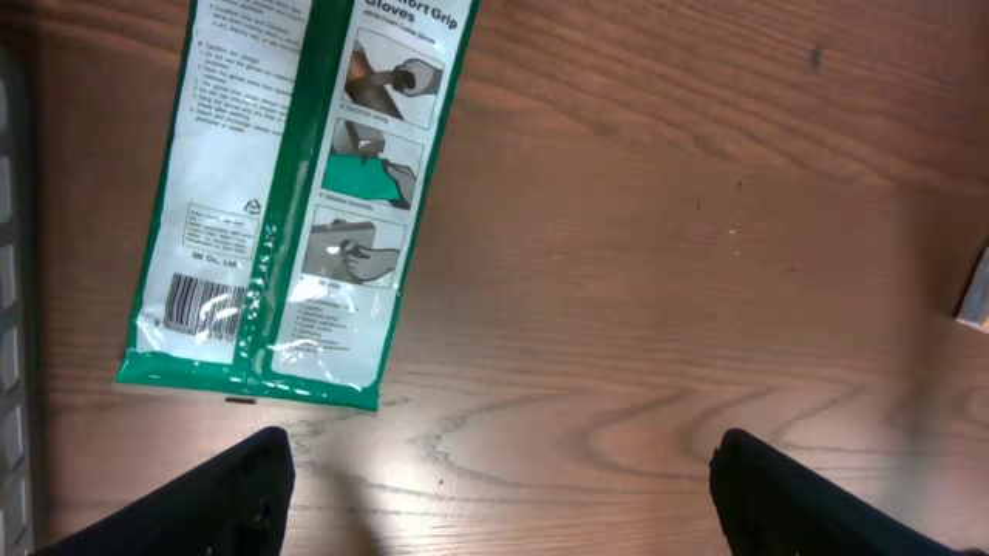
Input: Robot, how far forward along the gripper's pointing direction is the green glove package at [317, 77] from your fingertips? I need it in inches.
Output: 8.2
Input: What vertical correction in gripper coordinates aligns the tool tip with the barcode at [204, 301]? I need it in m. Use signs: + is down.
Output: 0.056
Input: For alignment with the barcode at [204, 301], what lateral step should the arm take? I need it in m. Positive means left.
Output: 0.156
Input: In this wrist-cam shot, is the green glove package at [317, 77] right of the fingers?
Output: Nope
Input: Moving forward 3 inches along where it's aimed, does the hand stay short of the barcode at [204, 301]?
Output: Yep
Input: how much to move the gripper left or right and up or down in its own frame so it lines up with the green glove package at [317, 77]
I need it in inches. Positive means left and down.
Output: 3.7, -2.0
